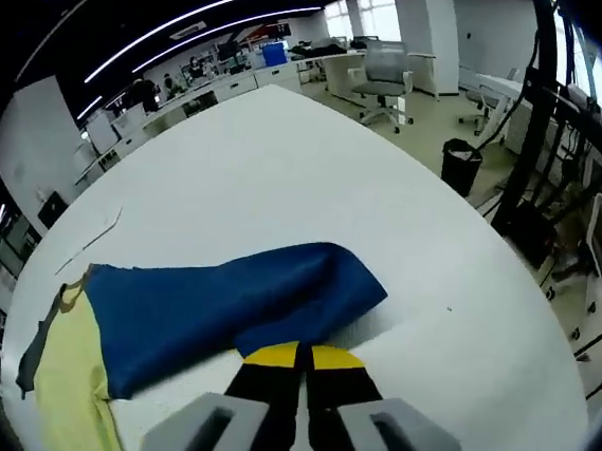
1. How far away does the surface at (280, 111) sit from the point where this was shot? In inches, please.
18.1 inches
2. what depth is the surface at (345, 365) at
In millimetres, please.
82 millimetres
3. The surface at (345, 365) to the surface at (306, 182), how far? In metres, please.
0.198 metres
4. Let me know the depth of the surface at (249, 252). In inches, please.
7.6 inches
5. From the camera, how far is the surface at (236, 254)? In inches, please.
7.7 inches
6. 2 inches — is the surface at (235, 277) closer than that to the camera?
No
